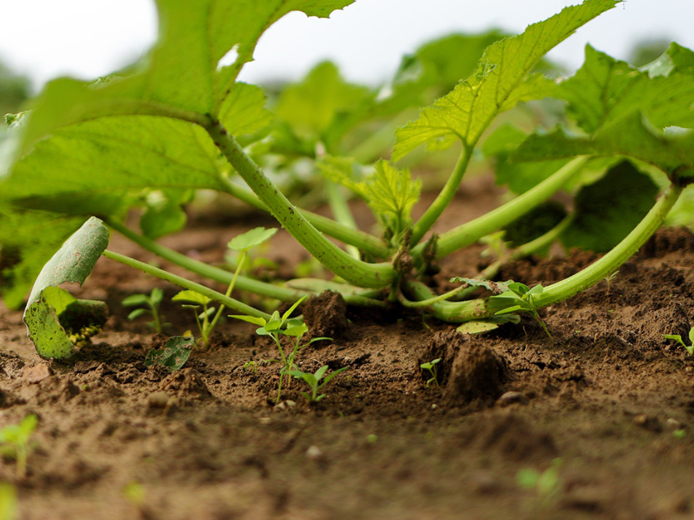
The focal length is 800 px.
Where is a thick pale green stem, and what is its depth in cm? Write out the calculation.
Position in the image: (208, 268)
Edges: (105, 222), (308, 293)
Apparent size = sqrt((308 - 105)^2 + (293 - 222)^2) = 215 px
Actual size: about 12.4 cm
Distance from the camera = focal length * actual size / apparent size = 800 * 12.4 / 215 = 46.1 cm
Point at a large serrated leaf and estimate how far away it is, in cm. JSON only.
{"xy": [236, 4], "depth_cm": 33.3}
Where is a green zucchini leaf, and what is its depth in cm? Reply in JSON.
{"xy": [496, 81], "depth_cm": 38.9}
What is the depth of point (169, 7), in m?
0.304
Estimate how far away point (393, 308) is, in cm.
44.3
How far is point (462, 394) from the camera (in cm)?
32.7
